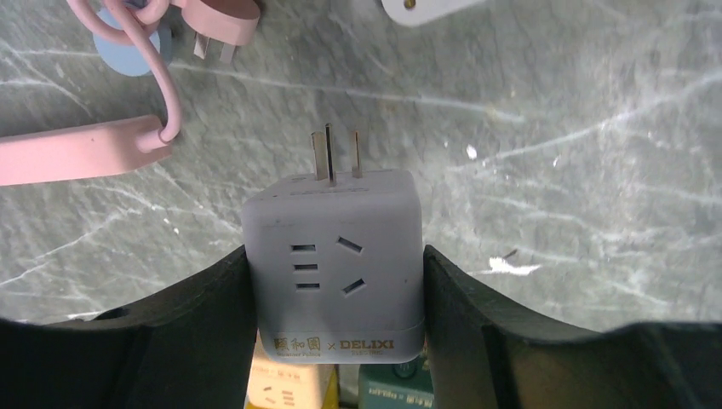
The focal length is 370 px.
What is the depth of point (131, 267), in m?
0.32
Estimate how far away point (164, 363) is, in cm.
6.9
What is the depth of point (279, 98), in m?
0.22
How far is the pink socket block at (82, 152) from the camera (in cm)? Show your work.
Real span: about 2.8 cm
Endpoints: (79, 127), (87, 178)
Span in pixels = sqrt((87 - 79)^2 + (178 - 127)^2) = 52 px
Distance = focal length * real span / span in pixels = 370 * 2.8 / 52 = 19.9 cm
